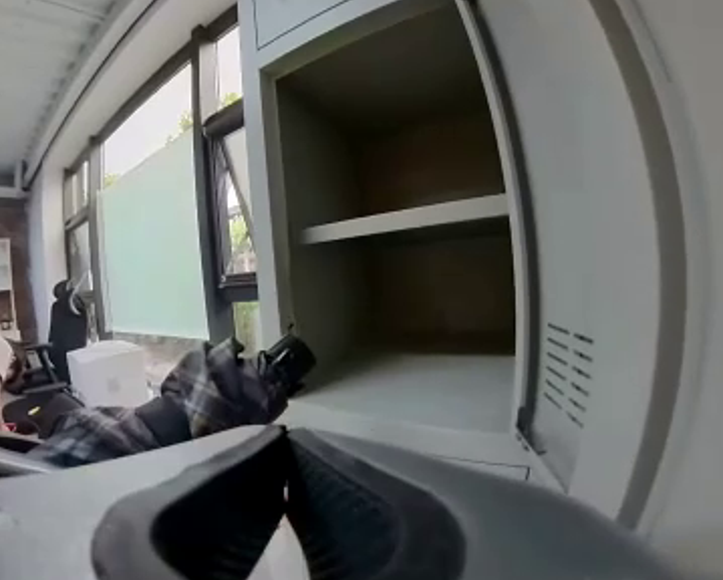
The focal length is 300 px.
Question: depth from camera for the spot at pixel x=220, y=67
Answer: 133 cm

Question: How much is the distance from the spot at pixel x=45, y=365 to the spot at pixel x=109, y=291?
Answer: 84 cm

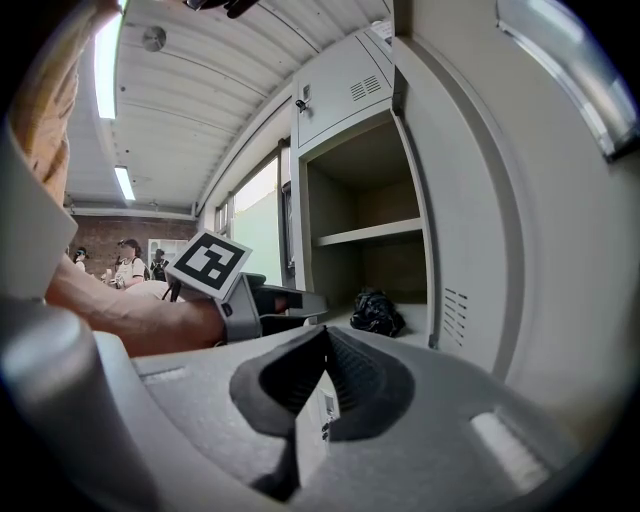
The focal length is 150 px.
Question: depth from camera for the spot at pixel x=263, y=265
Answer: 186 cm

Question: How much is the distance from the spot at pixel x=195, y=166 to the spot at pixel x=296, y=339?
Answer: 334 cm

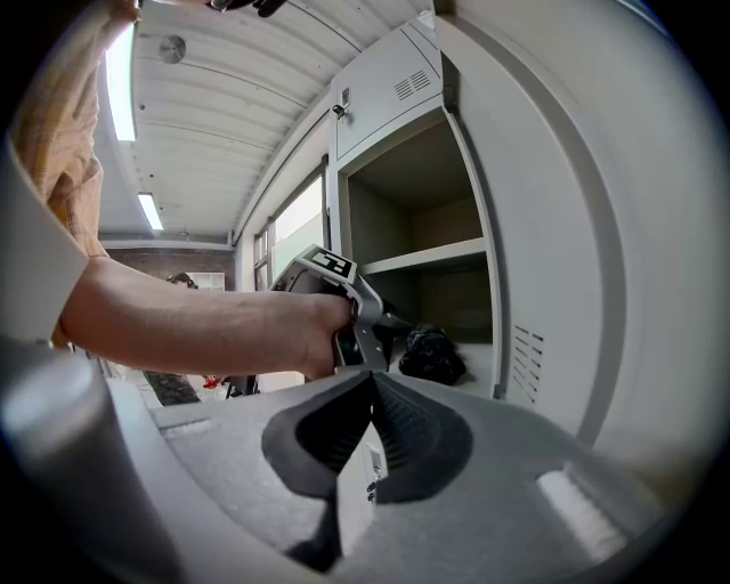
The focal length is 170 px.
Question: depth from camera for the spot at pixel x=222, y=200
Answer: 226 cm

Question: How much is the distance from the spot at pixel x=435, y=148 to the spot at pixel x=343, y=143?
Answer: 20 cm

